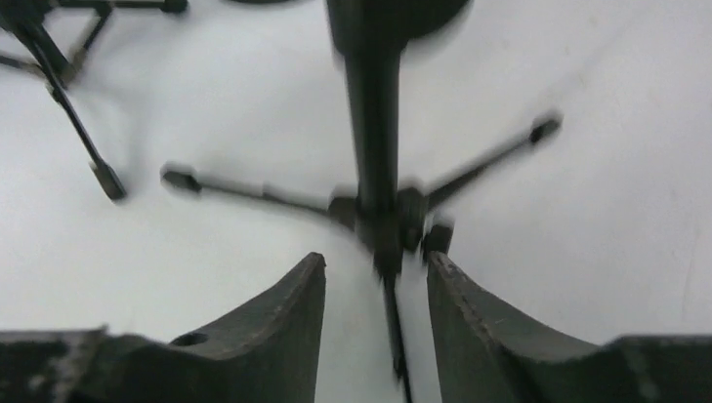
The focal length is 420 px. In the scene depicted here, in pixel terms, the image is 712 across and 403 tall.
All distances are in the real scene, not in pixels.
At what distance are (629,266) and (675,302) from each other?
0.025 m

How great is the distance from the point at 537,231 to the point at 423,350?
0.092 m

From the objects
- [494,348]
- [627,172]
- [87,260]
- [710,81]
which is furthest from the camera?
[710,81]

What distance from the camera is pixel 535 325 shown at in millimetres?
83

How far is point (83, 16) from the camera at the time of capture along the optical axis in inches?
13.74

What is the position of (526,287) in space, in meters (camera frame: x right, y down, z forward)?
(0.085, 0.043, 0.202)

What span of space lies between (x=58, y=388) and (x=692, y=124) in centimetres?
34.9

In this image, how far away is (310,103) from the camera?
0.934ft

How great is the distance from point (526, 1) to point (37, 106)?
1.252ft

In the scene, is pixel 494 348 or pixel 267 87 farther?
pixel 267 87

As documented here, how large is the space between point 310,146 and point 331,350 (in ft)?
0.414

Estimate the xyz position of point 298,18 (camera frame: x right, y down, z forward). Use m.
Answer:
(-0.046, -0.148, 0.346)

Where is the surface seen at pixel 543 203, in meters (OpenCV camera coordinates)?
(0.106, 0.001, 0.232)

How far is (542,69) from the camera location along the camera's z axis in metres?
0.304

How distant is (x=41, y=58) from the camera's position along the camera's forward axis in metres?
0.253

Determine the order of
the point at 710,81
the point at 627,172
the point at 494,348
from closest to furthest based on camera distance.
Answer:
the point at 494,348, the point at 627,172, the point at 710,81

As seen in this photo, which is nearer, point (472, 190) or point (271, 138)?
point (472, 190)

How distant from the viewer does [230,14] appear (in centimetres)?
35.0

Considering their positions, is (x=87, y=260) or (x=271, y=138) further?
(x=271, y=138)

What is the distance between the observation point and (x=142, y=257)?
218mm

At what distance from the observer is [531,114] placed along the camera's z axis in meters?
0.275

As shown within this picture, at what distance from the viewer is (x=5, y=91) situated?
297 mm

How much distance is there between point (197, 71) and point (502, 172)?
0.222 metres
